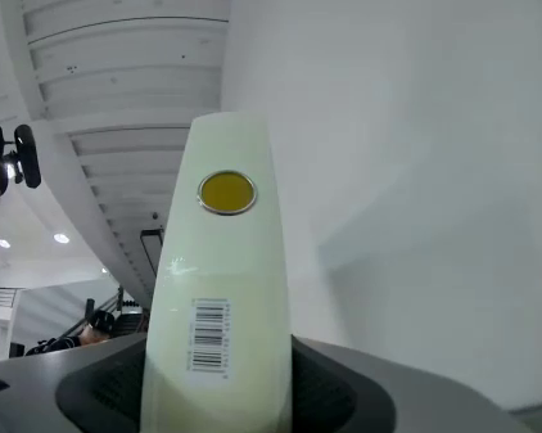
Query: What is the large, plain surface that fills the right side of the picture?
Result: A white wall
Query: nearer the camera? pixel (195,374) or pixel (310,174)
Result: That's pixel (195,374).
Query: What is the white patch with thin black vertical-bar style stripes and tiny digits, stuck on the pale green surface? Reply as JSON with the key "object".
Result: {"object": "barcode label"}
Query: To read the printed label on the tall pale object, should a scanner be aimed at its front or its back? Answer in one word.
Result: Front
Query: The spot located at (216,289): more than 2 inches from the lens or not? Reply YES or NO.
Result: YES
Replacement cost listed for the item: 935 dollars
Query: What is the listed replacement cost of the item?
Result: 935 dollars
